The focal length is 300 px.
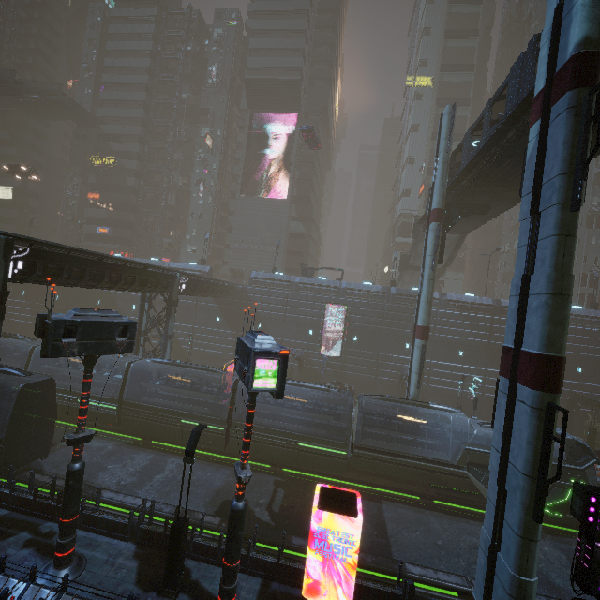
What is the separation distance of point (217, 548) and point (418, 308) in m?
19.6

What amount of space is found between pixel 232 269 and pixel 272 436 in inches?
1395

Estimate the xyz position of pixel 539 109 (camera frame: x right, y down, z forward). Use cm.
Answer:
(829, -660, 1038)

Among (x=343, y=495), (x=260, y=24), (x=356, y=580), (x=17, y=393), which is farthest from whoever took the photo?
(x=260, y=24)

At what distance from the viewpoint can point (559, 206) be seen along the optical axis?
29.4ft

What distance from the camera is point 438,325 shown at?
35.4 meters

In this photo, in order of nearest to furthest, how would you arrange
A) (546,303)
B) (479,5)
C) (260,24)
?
(546,303) < (260,24) < (479,5)

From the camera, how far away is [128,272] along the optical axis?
1981 cm

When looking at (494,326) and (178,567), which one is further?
(494,326)

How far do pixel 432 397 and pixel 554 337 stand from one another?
29.6 metres

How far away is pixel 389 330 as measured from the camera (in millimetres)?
35969

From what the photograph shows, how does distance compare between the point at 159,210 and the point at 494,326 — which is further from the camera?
the point at 159,210

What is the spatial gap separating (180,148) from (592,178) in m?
67.1

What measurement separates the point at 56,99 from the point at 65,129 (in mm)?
20071

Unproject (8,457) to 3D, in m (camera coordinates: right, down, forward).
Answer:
(-15.06, 8.17, 15.52)

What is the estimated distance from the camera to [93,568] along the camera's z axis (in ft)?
36.8

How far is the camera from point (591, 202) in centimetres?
4578

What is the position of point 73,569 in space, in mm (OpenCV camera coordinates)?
(-8225, 9792, 10898)

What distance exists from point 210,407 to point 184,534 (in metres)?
13.1

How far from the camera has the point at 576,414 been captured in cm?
3288

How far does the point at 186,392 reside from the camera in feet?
69.7

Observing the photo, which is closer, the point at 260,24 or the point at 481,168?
the point at 481,168

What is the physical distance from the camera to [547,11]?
10.8 metres
